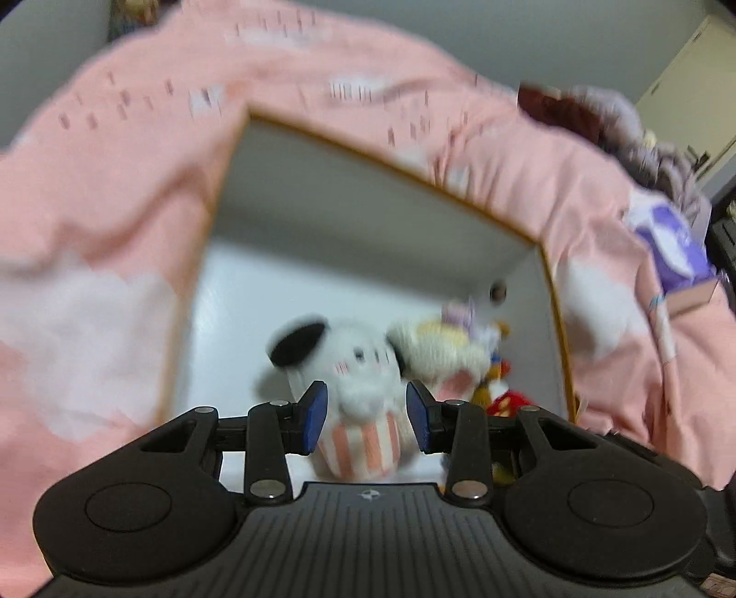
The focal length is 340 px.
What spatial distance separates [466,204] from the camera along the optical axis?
0.875ft

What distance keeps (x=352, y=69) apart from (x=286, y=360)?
562 mm

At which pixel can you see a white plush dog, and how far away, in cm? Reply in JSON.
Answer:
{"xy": [354, 368], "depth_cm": 20.9}

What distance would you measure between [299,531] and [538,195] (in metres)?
0.403

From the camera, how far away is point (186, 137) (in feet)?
0.800

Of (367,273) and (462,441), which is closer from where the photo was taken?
(462,441)

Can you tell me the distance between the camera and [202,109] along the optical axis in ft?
1.088

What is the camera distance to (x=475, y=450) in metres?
0.074

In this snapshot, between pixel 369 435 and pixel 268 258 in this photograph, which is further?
pixel 268 258

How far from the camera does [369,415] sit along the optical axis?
20.6cm

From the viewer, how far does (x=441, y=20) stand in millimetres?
1314

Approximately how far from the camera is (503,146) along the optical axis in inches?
16.10

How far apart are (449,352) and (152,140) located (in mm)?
306

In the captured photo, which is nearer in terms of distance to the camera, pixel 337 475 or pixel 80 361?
pixel 80 361

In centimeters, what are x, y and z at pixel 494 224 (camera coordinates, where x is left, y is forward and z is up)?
(-11.2, 28.9, 7.4)

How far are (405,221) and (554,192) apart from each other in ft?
0.668

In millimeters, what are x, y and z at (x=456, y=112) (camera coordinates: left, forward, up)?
(-150, 517, 338)

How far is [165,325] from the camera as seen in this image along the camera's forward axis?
182mm

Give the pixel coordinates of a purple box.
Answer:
[676, 249]
